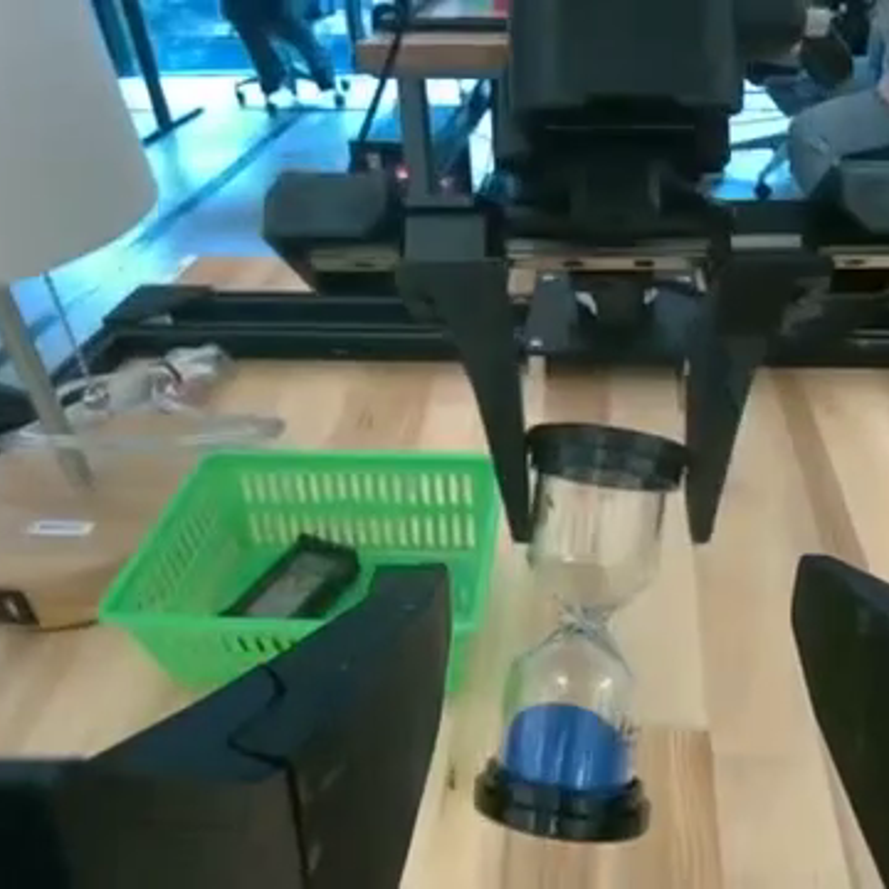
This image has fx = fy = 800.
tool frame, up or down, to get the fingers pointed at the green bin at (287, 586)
You'd move down.
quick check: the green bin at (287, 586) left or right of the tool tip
Left, that's it.
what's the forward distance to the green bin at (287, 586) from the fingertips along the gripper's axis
I'd say 23.6 cm.
